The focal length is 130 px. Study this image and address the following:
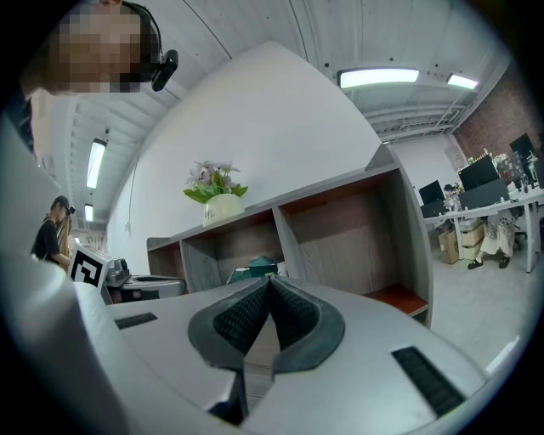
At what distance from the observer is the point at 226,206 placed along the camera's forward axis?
12.60 inches

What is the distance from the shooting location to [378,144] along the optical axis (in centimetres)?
29.7

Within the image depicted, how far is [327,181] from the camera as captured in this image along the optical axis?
1.085 ft

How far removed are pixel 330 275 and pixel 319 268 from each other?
0.037 m

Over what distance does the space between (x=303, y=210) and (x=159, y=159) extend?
44.58 inches

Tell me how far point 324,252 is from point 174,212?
694 mm

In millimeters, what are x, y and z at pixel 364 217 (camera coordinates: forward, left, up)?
(300, -245, -5)

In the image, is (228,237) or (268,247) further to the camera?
(228,237)

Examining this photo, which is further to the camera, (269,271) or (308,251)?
(308,251)

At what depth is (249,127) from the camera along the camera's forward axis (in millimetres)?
462

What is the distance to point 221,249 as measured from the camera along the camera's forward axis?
44.3 cm

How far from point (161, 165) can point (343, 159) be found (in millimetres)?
1107

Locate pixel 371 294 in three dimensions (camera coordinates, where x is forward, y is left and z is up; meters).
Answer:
(0.253, -0.259, -0.206)

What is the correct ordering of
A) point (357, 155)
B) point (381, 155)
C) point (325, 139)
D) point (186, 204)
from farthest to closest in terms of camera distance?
point (186, 204), point (325, 139), point (357, 155), point (381, 155)

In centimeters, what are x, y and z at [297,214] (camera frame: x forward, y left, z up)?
(36.5, -7.2, 0.2)

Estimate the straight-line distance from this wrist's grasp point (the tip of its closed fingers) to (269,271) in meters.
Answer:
0.181

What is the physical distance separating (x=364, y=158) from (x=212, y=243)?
1.907ft

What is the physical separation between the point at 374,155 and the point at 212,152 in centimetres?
59.5

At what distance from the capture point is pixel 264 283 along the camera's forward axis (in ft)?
0.323

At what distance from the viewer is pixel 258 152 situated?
16.88 inches

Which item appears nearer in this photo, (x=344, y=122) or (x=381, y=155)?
(x=381, y=155)

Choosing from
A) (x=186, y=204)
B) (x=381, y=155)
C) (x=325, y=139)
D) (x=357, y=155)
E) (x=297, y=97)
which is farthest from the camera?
(x=186, y=204)

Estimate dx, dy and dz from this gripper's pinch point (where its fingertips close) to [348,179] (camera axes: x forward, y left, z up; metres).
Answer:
(0.099, -0.144, 0.117)

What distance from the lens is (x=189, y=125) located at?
664mm

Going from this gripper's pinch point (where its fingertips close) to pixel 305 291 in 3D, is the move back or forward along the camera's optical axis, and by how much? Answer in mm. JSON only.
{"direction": "back", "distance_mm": 26}

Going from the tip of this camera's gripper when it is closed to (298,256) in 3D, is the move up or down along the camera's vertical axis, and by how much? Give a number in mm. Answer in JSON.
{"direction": "down", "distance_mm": 47}

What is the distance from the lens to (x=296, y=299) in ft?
0.259
